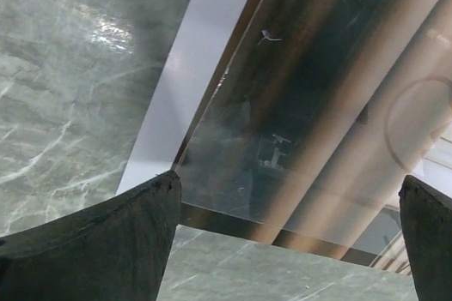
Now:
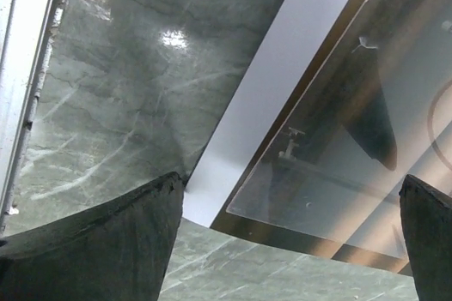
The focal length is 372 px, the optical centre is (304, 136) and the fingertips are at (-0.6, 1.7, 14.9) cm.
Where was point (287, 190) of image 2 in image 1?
[219, 175]
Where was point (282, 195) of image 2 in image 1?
[215, 181]
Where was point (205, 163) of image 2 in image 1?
[138, 151]
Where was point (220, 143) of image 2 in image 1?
[149, 132]
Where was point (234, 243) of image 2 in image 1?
[179, 231]
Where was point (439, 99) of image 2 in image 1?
[349, 89]
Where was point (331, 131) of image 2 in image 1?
[251, 119]
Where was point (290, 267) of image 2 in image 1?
[236, 255]
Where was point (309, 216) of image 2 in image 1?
[243, 201]
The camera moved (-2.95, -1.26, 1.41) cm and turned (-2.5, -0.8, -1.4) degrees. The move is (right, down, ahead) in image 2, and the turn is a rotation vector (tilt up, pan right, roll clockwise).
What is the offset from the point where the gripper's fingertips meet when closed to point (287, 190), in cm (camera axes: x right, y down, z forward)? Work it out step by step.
Match in image 1: (219, 175)
Lens distortion: small
Corrected for the turn = (219, 175) rotated by (2.5, 0.8, 1.4) degrees = (224, 157)
Disparity in x = 224 - 287 = -63 px
Pixels from centre = 224 - 304 = -80 px
Depth = (focal length * move right - pixels from centre * move ahead) / disparity = (372 * (-2.95) - (-80) * 1.41) / (-63) = (-1097.4 - (-112.8)) / (-63) = -984.6 / (-63) = 15.6 cm
Right of the camera = (x - centre x) * depth / focal length = (287 - 304) * 15.6 / 372 = -0.7 cm
Down from the camera = (y - centre y) * depth / focal length = (190 - 136) * 15.6 / 372 = 2.3 cm
Offset = (right, down, depth) - fingertips = (-0.7, 2.3, 15.6) - (-0.6, 1.7, 14.9) = (-0.1, 0.6, 0.7) cm
Would closing now pinch that exact spot? yes
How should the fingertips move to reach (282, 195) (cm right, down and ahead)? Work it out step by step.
Match in image 1: (215, 181)
Lens distortion: small
Corrected for the turn = (215, 181) rotated by (2.5, 0.8, 1.4) degrees = (220, 162)
Disparity in x = 220 - 282 = -62 px
Pixels from centre = 220 - 304 = -84 px
Depth = (focal length * move right - pixels from centre * move ahead) / disparity = (372 * (-2.95) - (-84) * 1.41) / (-62) = (-1097.4 - (-118.44)) / (-62) = -978.96 / (-62) = 15.8 cm
Right of the camera = (x - centre x) * depth / focal length = (282 - 304) * 15.8 / 372 = -0.9 cm
Down from the camera = (y - centre y) * depth / focal length = (195 - 136) * 15.8 / 372 = 2.5 cm
Offset = (right, down, depth) - fingertips = (-0.9, 2.5, 15.8) - (-0.6, 1.7, 14.9) = (-0.3, 0.8, 0.9) cm
Would closing now pinch that exact spot? maybe
